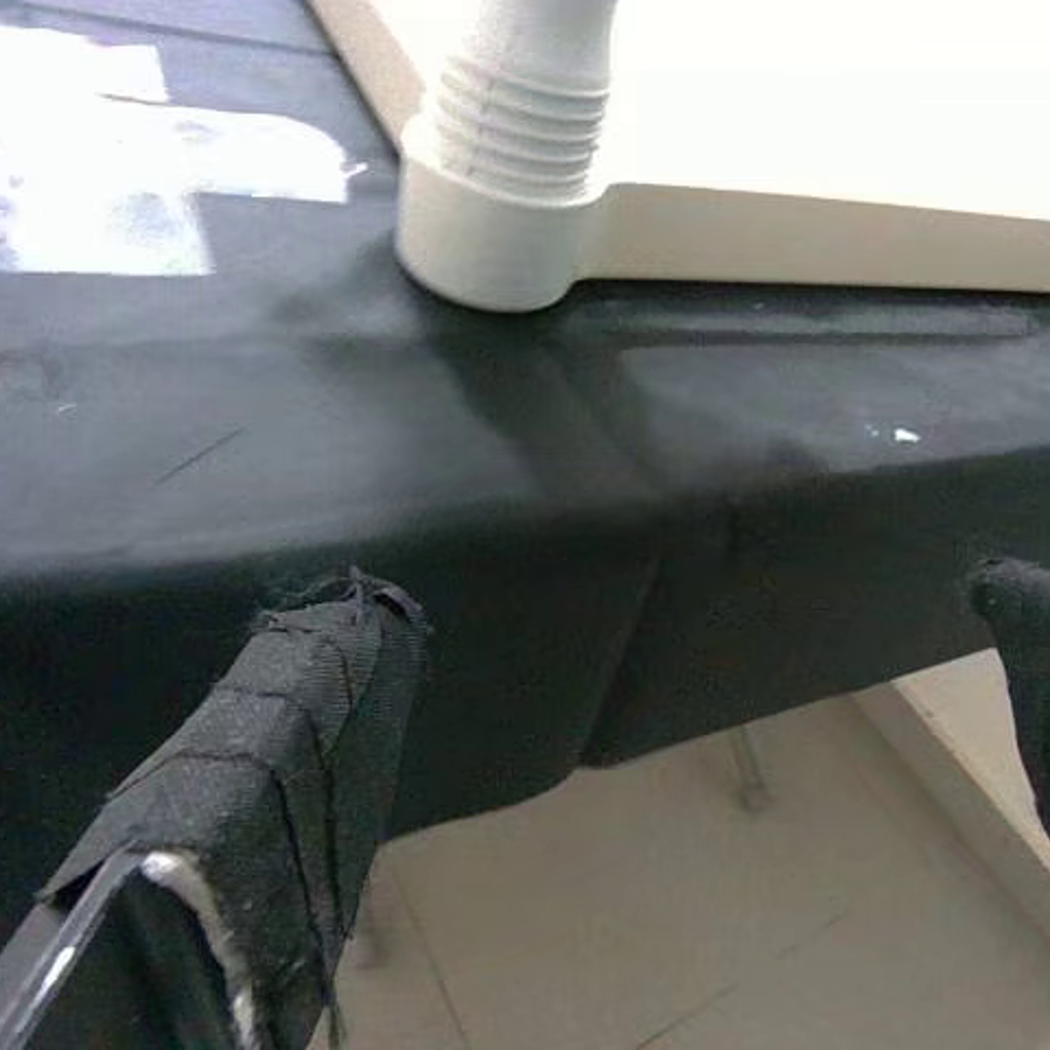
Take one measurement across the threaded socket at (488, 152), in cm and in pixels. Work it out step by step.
Real size ~ 5.1 cm
Edges: (400, 148), (595, 158)
Apparent size = sqrt((595 - 400)**2 + (158 - 148)**2) = 195 px
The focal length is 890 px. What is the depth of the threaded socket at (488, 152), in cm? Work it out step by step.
Distance from the camera = focal length * real size / apparent size = 890 * 5.1 / 195 = 23.3 cm
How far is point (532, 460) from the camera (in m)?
0.200
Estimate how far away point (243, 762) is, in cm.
6.6
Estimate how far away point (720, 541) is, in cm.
22.0
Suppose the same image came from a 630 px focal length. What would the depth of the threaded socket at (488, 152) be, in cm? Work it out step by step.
Distance from the camera = focal length * real size / apparent size = 630 * 5.1 / 195 = 16.5 cm
